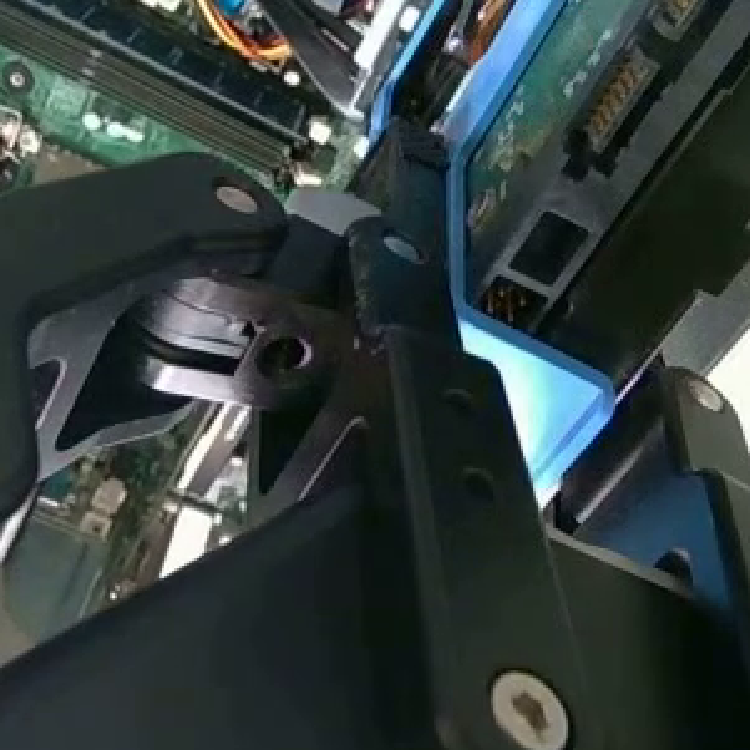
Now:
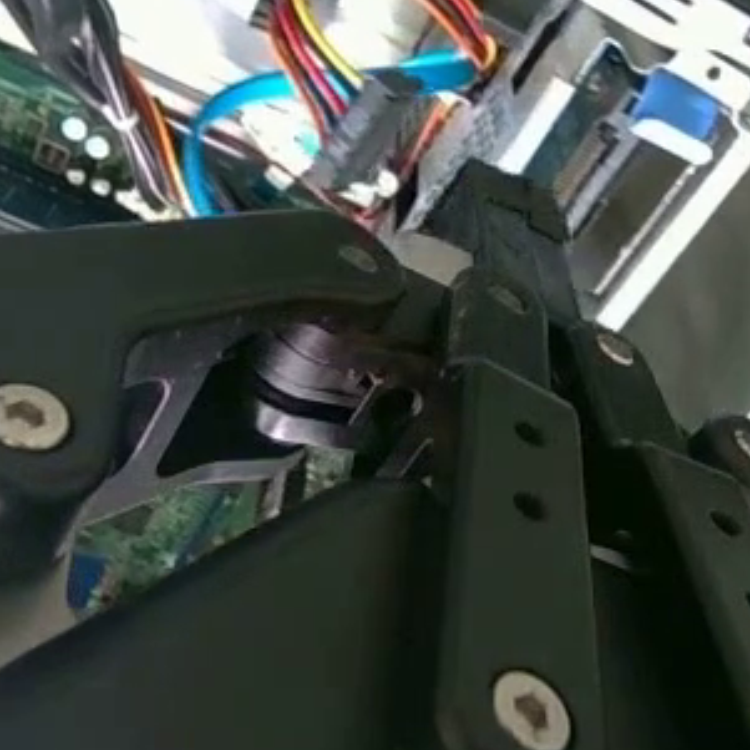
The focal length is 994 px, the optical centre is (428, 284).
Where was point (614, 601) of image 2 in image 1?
on the gripper
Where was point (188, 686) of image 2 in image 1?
on the gripper
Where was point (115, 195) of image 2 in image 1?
out of view
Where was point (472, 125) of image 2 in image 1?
out of view
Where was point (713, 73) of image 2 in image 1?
out of view
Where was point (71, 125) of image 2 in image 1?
out of view
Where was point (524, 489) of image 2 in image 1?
on the gripper
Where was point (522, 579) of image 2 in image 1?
on the gripper
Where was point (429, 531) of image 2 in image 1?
on the gripper
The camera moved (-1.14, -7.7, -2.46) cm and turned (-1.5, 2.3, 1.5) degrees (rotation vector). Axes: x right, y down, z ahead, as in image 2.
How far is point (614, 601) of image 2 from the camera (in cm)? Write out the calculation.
Same point in image 1: it moves with the camera, so can't triangulate
Depth ≈ 8.8 cm
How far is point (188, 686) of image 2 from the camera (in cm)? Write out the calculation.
Same point in image 1: it moves with the camera, so can't triangulate
Depth ≈ 6.2 cm
